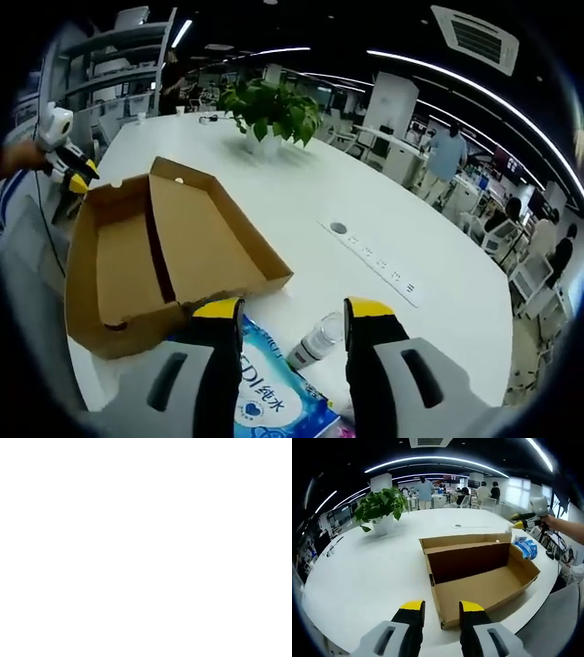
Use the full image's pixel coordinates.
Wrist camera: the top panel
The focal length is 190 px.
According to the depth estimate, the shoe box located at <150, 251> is 10.3 inches from the camera.
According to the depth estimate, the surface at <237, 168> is 22.9 inches from the camera.
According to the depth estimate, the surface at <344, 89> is 196.8 inches from the camera.
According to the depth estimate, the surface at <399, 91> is 151.3 inches from the camera.
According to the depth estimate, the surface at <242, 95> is 22.1 inches from the camera.
